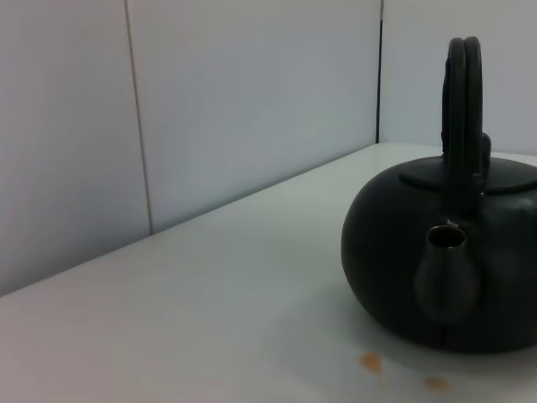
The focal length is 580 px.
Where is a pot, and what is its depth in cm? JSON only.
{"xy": [475, 264], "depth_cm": 27.0}
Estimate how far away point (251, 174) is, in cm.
60.2
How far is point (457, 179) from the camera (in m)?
0.276
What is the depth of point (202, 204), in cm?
55.4
